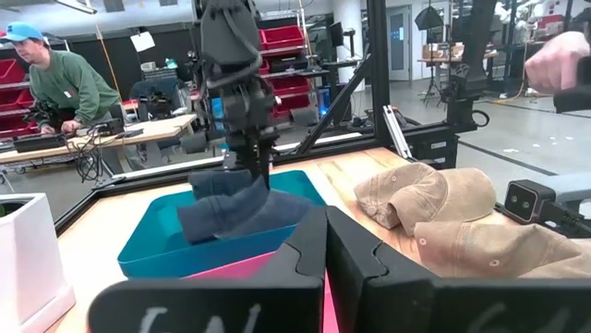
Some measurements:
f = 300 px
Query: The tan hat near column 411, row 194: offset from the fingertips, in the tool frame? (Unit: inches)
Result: Right 5.6 inches; down 4.5 inches; forward 10.6 inches
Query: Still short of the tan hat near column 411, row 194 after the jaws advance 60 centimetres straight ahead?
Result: No
